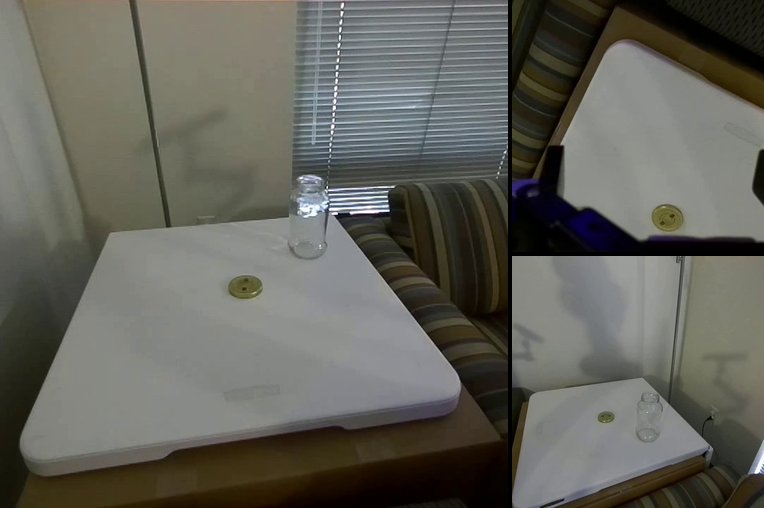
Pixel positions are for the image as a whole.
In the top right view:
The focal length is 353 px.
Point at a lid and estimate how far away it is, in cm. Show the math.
Position in the image: (667, 217)
Endpoints: (651, 217), (683, 217)
Apparent size = 683 - 651 = 32 px
Actual size: about 6.8 cm
Depth = focal length * actual size / apparent size = 353 * 6.8 / 32 = 75.0 cm
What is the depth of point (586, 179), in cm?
78.2
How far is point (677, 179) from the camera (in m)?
0.735
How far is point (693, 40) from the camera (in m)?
0.683
